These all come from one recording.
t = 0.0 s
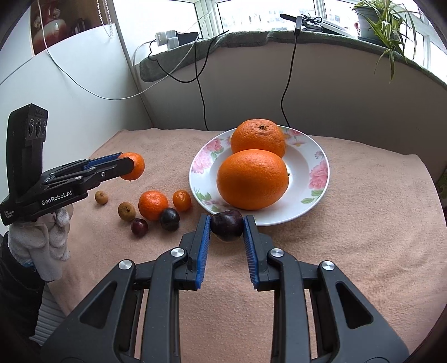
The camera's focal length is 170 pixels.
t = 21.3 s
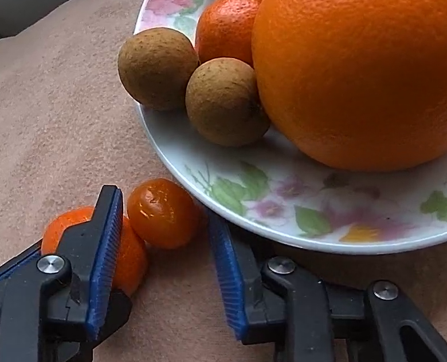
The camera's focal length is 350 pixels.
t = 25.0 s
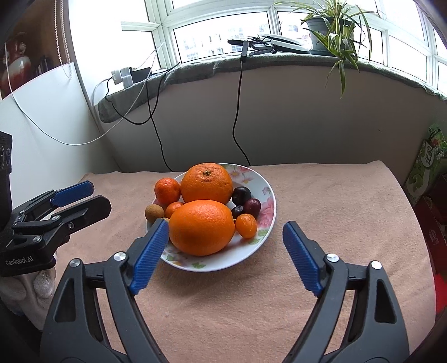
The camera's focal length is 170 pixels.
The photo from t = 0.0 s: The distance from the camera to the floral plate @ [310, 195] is 16.5 cm.
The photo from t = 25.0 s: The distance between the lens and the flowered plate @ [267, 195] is 21.8 cm.
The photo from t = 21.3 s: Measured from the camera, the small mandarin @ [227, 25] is 10.4 cm away.
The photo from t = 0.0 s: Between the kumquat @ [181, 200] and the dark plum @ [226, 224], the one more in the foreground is the dark plum.
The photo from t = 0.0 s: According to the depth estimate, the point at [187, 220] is 20.5 cm from the camera.
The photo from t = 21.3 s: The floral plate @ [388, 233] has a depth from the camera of 7.6 cm.
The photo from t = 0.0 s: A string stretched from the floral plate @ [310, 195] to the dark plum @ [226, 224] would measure 10.6 cm.
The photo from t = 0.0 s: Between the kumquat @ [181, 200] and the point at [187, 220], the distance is 2.7 cm.
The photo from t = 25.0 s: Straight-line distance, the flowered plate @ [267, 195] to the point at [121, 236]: 24.2 cm.
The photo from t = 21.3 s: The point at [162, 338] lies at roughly 12.4 cm from the camera.
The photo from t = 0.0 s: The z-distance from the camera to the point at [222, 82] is 39.2 cm.
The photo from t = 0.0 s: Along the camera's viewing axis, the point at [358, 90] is 27.0 cm out.
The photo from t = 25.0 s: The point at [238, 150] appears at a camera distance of 44.6 cm.
